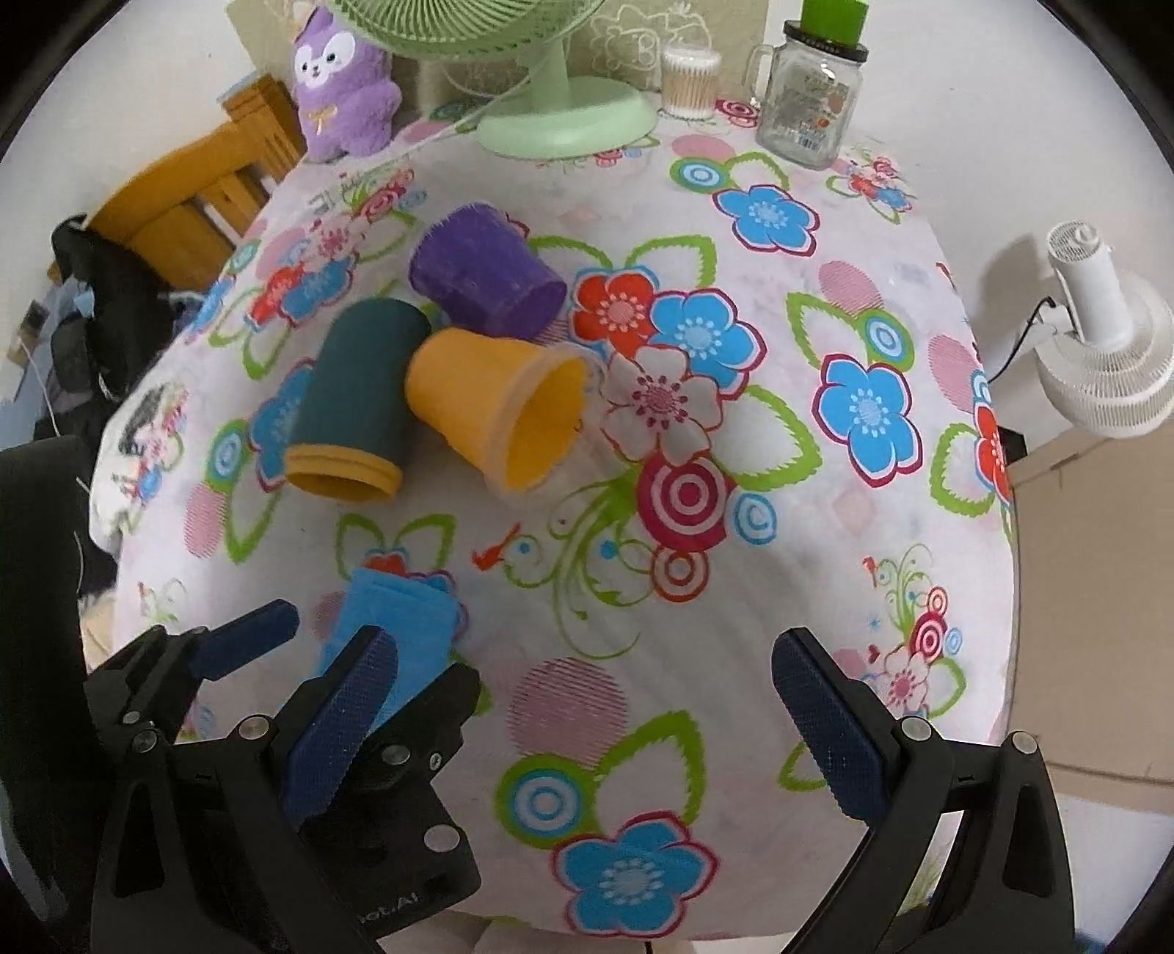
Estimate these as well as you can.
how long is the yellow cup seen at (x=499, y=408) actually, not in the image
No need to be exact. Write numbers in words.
Nine centimetres.
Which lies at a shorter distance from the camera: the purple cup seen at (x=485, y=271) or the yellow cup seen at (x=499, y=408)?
The yellow cup.
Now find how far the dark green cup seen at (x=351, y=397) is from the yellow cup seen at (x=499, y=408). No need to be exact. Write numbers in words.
Nine centimetres.
